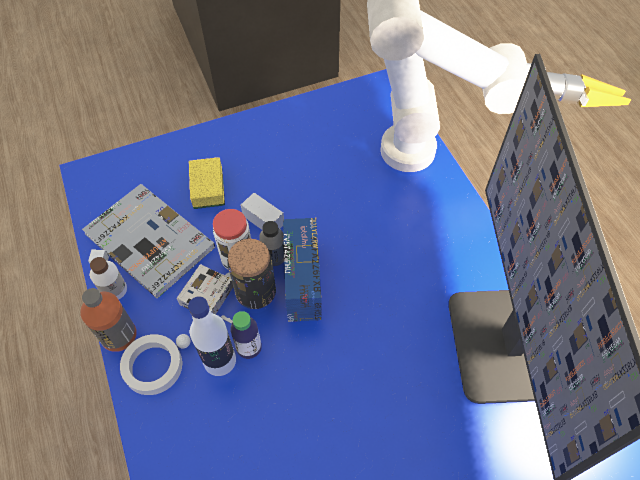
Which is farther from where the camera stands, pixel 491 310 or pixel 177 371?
pixel 491 310

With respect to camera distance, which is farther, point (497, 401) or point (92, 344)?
point (92, 344)

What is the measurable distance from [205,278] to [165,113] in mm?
1499

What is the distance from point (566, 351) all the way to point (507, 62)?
1.995 feet

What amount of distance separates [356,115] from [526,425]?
78.3 centimetres

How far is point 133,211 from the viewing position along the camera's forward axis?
129.1cm

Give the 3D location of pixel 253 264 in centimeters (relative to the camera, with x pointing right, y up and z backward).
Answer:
(-11.7, -4.3, -107.8)

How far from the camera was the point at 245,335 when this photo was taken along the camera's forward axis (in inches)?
41.55

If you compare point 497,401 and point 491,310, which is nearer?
point 497,401

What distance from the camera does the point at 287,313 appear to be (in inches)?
44.90

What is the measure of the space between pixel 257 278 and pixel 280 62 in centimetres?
154.0

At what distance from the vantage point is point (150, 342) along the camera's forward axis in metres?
1.126

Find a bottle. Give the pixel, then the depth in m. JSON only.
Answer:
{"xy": [107, 320], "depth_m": 1.049}

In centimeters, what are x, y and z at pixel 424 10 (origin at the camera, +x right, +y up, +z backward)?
(48.6, 106.7, -284.1)

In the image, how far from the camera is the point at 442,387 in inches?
43.38

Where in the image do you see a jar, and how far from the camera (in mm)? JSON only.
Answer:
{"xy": [252, 273], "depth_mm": 1070}

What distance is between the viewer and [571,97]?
1.232m

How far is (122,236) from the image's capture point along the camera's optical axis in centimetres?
125.8

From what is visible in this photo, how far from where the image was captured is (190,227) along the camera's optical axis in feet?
4.162
